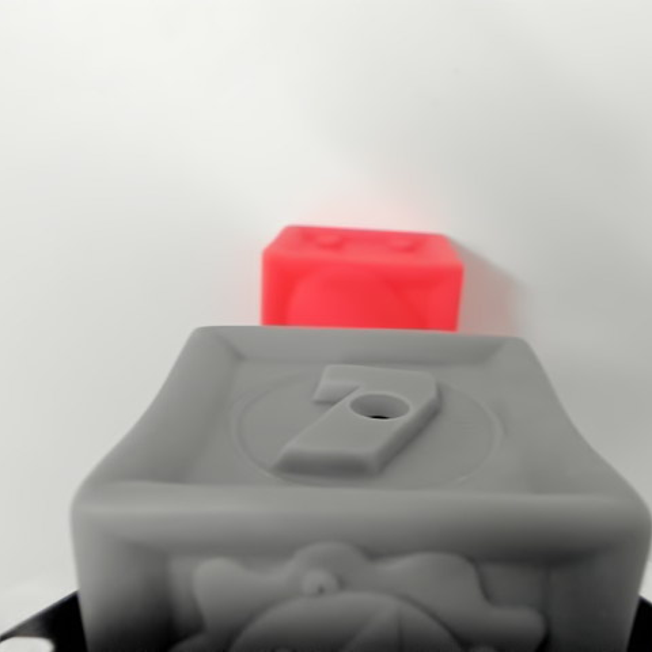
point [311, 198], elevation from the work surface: 0 centimetres
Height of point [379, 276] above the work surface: 5 centimetres
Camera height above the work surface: 23 centimetres
